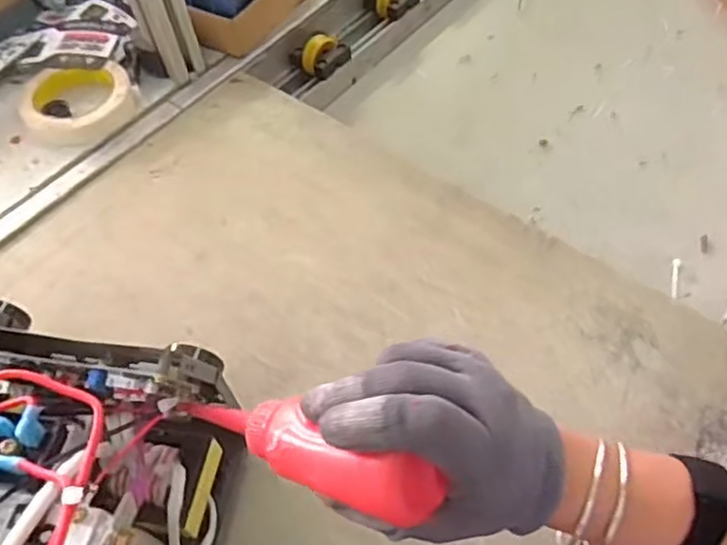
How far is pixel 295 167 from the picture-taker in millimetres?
630

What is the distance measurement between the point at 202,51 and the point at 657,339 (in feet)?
1.767

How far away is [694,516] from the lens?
0.984 feet

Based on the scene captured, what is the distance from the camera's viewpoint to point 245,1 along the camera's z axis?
2.283ft

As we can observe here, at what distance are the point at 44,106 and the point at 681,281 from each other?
652 millimetres

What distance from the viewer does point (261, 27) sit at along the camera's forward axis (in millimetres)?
736

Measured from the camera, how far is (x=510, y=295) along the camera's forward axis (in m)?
0.524

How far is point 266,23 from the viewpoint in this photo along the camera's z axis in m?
0.742

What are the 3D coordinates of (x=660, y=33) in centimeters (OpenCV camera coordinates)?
(38.8, -31.0, 82.6)

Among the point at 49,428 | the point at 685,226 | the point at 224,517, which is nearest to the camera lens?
the point at 49,428

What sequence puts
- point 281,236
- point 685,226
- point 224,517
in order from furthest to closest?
point 685,226 → point 281,236 → point 224,517

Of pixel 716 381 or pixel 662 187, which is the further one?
pixel 662 187

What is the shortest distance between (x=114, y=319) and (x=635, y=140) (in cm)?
58.6

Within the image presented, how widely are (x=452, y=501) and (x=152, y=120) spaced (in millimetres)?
535

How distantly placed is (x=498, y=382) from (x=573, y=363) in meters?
0.232

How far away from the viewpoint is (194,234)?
0.585 m

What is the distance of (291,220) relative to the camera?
59.0 cm

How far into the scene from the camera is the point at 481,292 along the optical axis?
0.529m

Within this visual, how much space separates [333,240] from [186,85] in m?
0.264

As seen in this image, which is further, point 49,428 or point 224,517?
point 224,517

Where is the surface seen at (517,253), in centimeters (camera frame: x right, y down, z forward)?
(13.3, -1.6, 54.7)

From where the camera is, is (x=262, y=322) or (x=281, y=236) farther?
(x=281, y=236)

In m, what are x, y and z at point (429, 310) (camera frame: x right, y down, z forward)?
(0.055, 0.032, 0.521)
